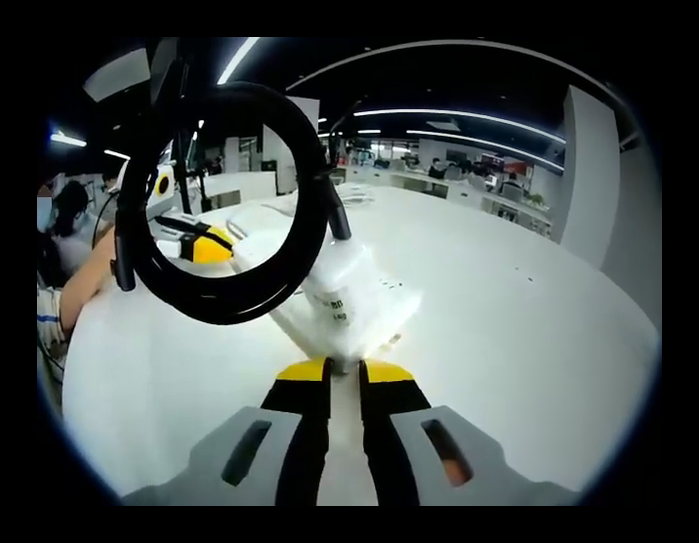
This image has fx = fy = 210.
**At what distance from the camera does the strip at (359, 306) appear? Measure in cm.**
10.2 cm

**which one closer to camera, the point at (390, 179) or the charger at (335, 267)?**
the charger at (335, 267)

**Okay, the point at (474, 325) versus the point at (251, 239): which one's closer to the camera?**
the point at (474, 325)

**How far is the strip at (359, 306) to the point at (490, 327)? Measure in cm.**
15.1 cm

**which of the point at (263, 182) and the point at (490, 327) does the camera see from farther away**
the point at (263, 182)

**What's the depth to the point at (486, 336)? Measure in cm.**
15.2 cm

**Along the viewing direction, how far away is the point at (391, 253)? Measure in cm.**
29.0 cm

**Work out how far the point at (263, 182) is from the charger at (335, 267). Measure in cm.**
212.8 cm

